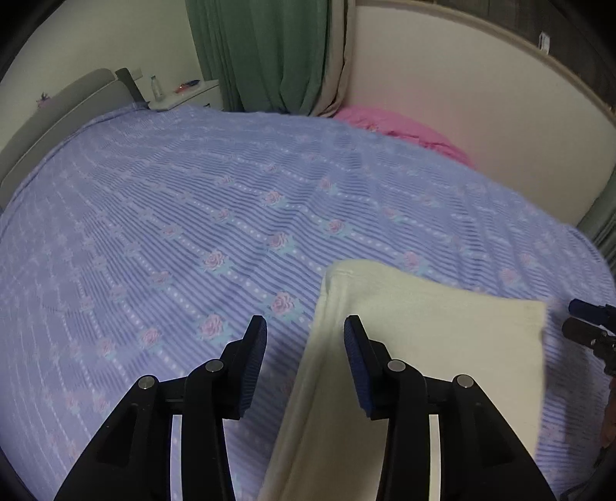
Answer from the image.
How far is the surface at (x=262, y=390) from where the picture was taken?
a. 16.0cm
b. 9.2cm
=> a
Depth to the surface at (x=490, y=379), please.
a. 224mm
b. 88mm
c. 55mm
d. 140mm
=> d
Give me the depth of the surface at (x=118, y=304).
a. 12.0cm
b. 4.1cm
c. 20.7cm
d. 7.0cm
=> c
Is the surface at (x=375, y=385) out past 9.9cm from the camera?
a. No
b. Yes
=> a
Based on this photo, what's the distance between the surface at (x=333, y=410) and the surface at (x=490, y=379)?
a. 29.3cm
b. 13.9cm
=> b
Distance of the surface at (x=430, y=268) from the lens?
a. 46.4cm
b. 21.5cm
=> b
